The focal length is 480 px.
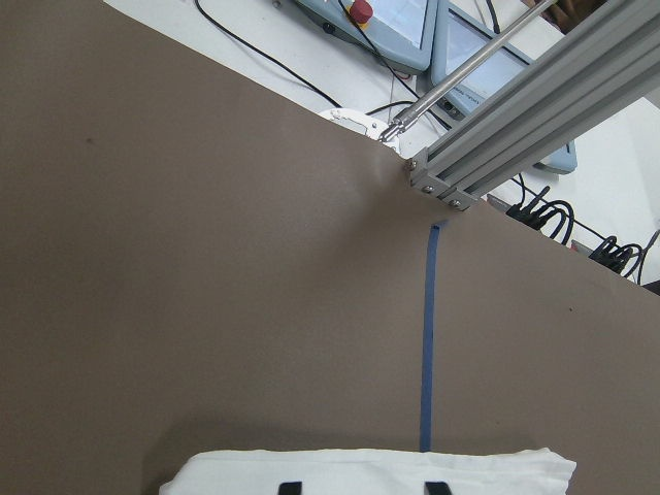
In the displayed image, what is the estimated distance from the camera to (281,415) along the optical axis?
0.969 ft

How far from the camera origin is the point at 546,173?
2.530ft

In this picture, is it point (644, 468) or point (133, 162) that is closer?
point (133, 162)

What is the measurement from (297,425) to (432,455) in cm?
9.9

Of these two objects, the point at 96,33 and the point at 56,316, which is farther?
the point at 96,33

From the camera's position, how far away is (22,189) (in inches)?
10.62

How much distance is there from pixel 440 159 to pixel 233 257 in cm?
19.5

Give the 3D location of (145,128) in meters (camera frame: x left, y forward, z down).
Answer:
(0.125, 0.324, -0.082)

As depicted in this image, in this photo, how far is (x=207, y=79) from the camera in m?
0.367

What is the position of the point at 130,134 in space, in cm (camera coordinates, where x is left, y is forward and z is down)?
(13.2, 31.6, -7.6)

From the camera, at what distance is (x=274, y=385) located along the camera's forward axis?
30.1 centimetres

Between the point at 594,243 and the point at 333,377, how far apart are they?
1.973ft

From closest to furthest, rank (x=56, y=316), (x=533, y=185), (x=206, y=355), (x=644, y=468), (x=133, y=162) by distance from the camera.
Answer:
1. (x=56, y=316)
2. (x=206, y=355)
3. (x=133, y=162)
4. (x=644, y=468)
5. (x=533, y=185)

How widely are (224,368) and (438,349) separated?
0.578ft

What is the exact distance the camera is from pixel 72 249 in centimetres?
27.1

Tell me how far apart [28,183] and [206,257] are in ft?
0.356

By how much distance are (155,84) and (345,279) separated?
197 mm

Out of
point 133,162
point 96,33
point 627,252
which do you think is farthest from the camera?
point 627,252

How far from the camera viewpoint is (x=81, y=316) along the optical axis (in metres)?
0.260

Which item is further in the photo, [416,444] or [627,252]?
[627,252]

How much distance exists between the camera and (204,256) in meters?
0.310

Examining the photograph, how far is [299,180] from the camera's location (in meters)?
0.374

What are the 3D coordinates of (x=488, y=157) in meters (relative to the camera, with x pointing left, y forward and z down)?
(-0.127, 0.387, -0.075)
